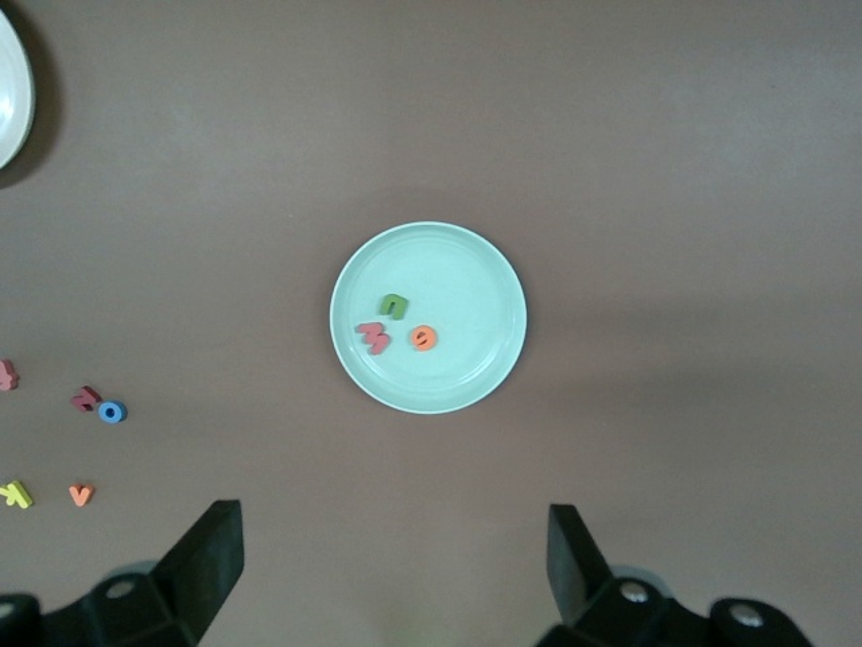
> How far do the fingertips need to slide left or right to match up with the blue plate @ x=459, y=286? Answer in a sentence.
Relative to the jaws, the side-to-side position of the blue plate @ x=459, y=286 is 41 millimetres to the right.
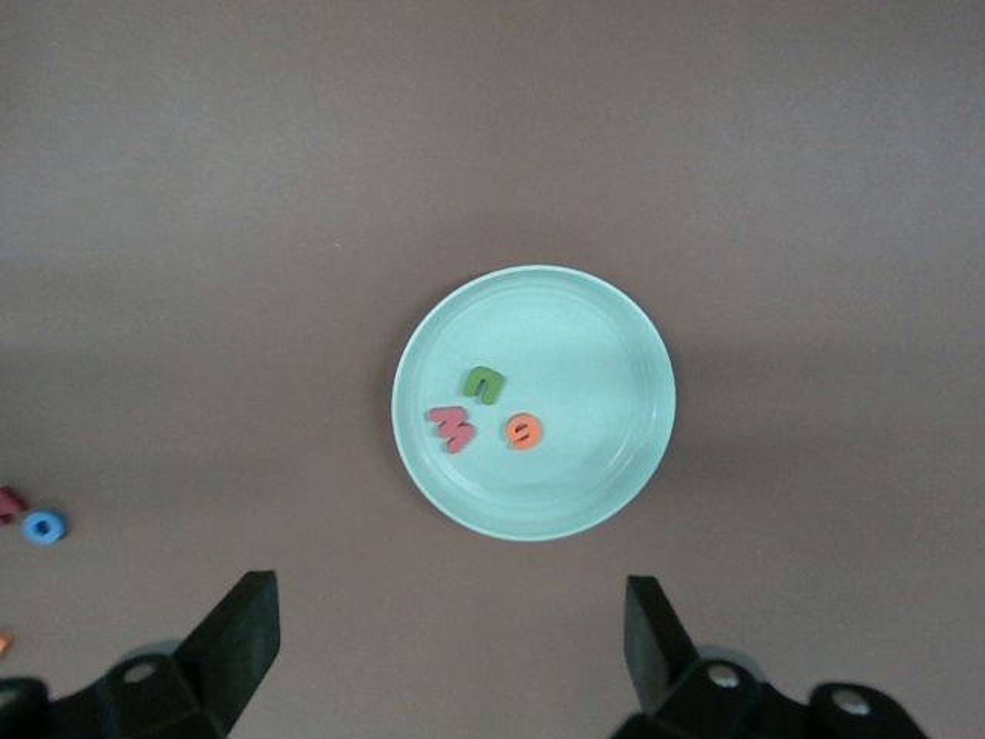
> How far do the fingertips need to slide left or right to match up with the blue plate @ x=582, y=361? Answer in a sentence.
Relative to the jaws, the side-to-side position of the blue plate @ x=582, y=361 is 75 millimetres to the right.
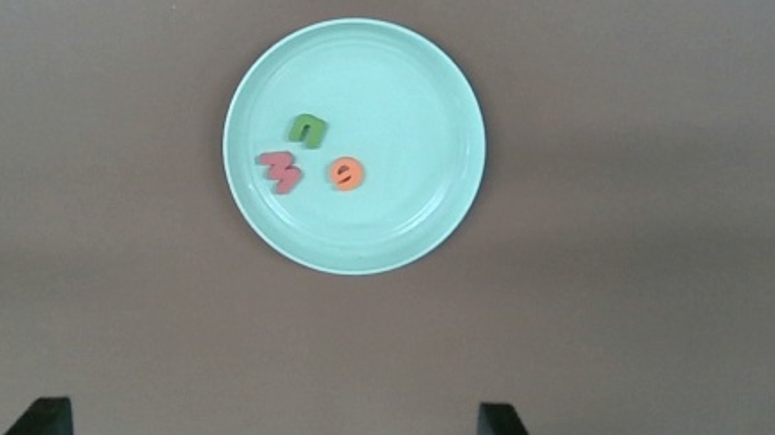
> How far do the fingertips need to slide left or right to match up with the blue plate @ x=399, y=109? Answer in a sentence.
Relative to the jaws, the side-to-side position of the blue plate @ x=399, y=109 is 71 millimetres to the right.
